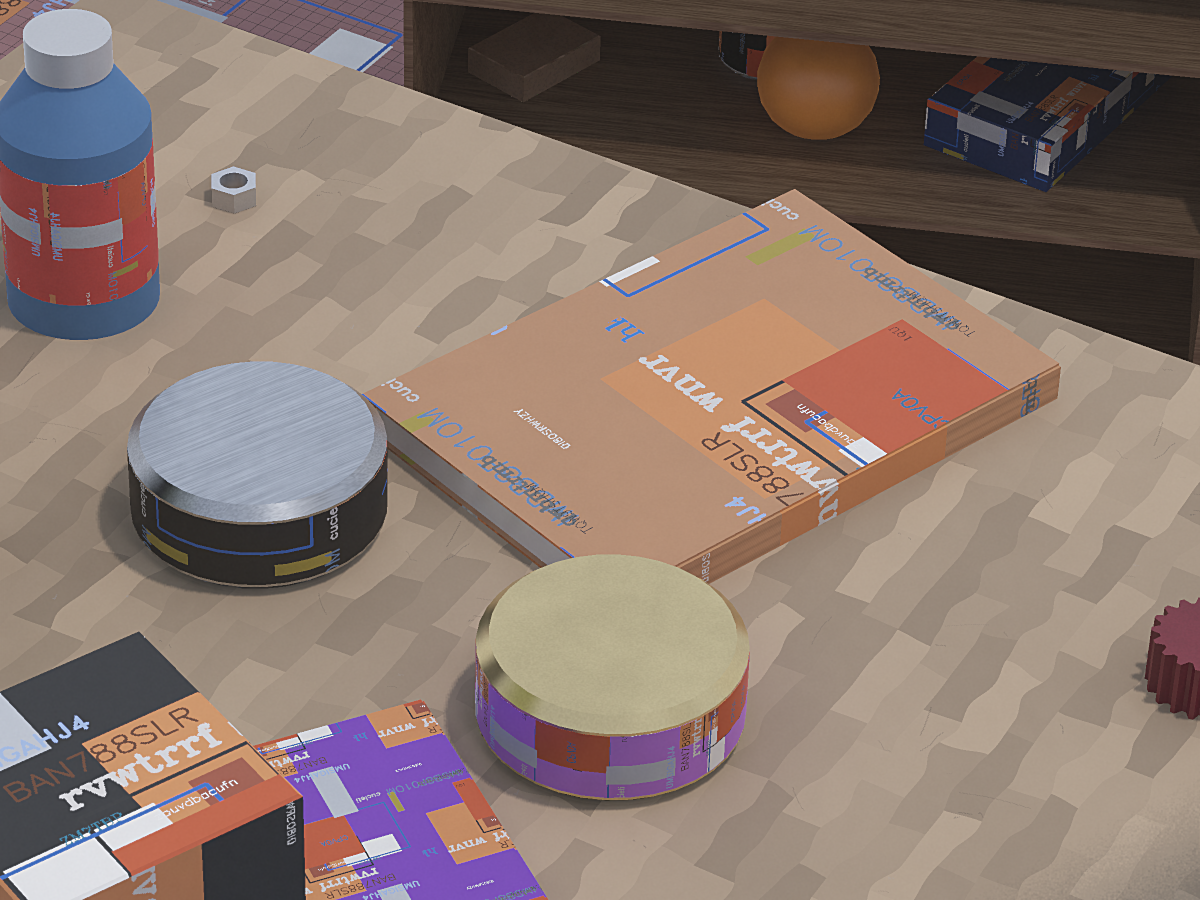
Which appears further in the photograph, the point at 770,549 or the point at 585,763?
the point at 770,549

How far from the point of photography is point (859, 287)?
4.878 ft

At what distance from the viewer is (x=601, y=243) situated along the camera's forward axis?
1.53 meters

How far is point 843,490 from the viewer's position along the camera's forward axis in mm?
1403

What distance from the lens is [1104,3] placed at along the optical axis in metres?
2.66

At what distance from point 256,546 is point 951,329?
269 mm

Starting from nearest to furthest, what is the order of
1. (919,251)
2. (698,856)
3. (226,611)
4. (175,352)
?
(698,856)
(226,611)
(175,352)
(919,251)

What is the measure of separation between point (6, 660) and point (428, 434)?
0.548ft

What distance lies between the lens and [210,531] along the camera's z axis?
135.3cm

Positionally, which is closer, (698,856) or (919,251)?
(698,856)

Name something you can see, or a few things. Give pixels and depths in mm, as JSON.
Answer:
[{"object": "book", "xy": [713, 396], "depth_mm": 1434}, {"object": "can", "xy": [611, 677], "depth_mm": 1287}]

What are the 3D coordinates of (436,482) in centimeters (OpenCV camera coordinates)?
(-5.5, 1.1, 141.5)

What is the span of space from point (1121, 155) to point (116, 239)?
4.637 feet

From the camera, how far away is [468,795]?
1.28 meters

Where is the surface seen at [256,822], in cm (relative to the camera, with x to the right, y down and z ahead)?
(-8.2, 8.9, 100.1)

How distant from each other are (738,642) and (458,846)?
0.11 metres

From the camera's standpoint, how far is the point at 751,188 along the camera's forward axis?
2.73 meters

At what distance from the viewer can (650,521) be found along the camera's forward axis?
4.527 feet
